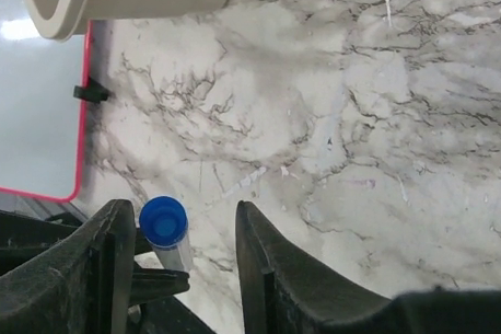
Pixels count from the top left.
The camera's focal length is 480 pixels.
Input: After spinning the image half a turn, is the blue cap at [164, 221] on the left-hand side?
Output: No.
Input: Scanning this image right to left, as in Arabic, would you reach the blue cap at [164, 221] before or after the centre?
Output: After.
